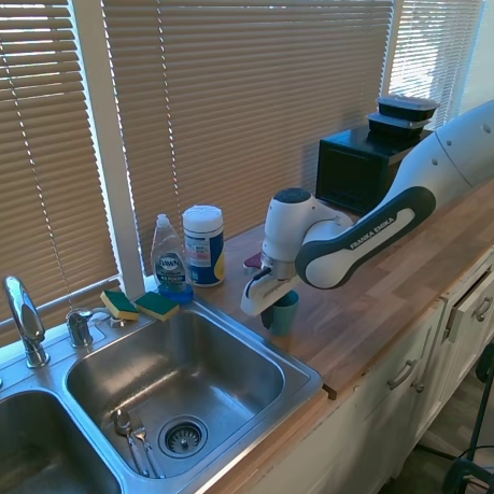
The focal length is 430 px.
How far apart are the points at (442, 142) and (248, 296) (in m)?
0.445
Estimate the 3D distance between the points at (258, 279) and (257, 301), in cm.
4.9
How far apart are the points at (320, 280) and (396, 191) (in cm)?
19.3
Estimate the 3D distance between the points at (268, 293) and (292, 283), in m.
0.084
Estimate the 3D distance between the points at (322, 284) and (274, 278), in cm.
15.5
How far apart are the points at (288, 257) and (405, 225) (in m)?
0.243
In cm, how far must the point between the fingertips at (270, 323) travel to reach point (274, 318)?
1.7
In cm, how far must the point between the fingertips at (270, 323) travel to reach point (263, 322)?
2.8
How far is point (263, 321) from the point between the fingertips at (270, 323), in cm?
3.1
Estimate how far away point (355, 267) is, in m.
0.741
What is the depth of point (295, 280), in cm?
97.4
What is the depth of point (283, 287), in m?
0.946
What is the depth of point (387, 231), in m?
0.700
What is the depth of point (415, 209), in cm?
67.5
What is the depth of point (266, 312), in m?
0.973
